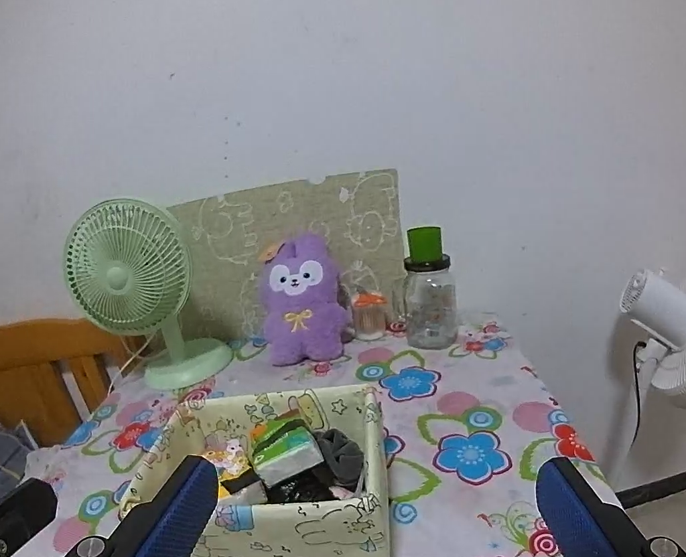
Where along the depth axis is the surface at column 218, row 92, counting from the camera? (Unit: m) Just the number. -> 0.681
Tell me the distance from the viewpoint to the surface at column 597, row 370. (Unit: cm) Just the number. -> 77.2
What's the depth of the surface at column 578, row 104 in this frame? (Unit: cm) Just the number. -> 64.1
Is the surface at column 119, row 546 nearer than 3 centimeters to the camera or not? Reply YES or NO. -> NO
